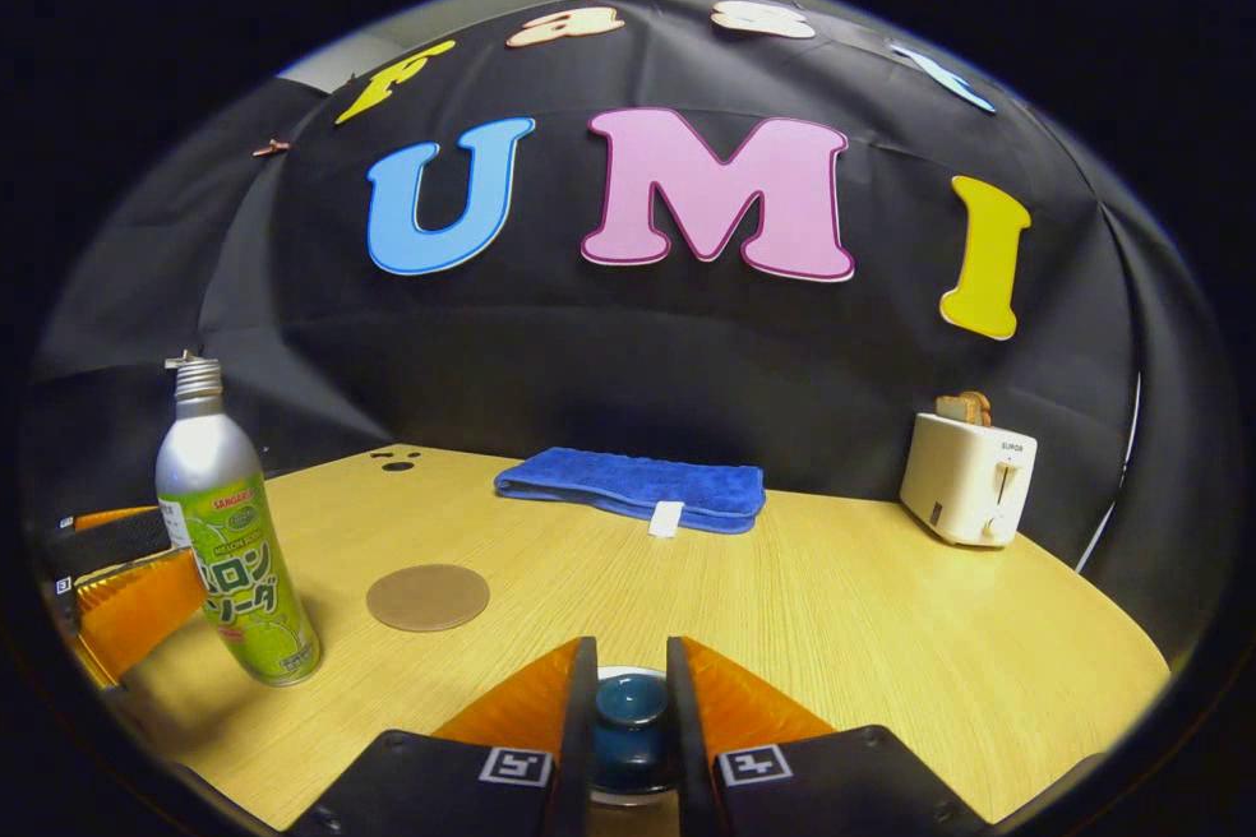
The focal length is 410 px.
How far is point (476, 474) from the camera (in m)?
0.626
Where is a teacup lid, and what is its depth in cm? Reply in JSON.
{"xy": [629, 716], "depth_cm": 10.2}
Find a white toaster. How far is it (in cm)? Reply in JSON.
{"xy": [969, 476], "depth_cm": 37.7}
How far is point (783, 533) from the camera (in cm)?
46.3
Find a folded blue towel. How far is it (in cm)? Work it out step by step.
Location: (633, 489)
Edge pixels: (494, 481), (762, 507)
Size in the image = sqrt((762 - 494)^2 + (507 - 481)^2) = 269 px
True size: about 35.8 cm
Depth = focal length * true size / size in the image = 410 * 35.8 / 269 = 54.6 cm
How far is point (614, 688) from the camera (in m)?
0.116
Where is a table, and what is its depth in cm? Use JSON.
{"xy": [895, 636], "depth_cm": 24.4}
